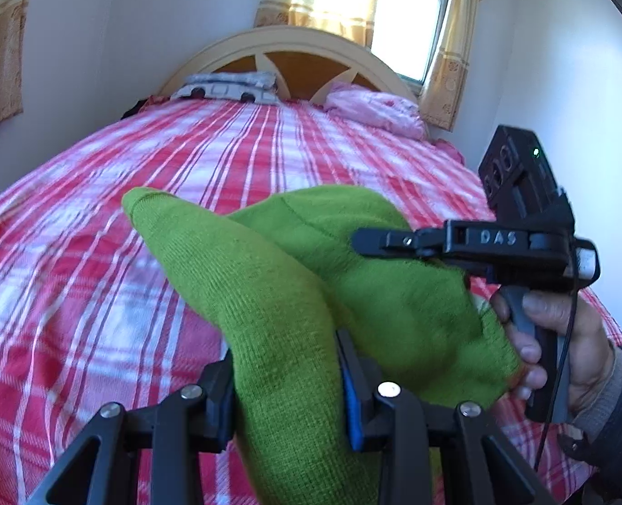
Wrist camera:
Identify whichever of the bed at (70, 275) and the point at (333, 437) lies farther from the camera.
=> The bed at (70, 275).
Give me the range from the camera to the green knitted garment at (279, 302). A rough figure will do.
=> About 11 cm.
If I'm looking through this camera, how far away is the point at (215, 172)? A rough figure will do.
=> About 42 cm.
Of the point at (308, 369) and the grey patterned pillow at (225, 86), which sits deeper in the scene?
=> The grey patterned pillow at (225, 86).
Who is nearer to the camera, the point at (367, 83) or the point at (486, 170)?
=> The point at (486, 170).
